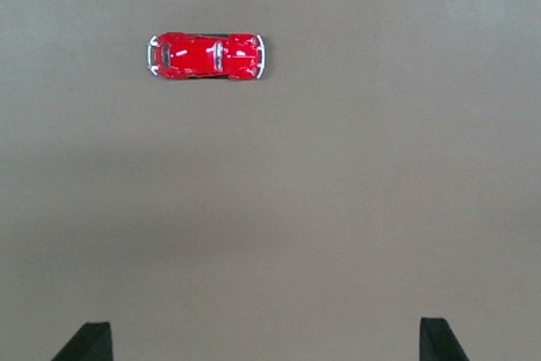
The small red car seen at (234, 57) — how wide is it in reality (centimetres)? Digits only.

4.2

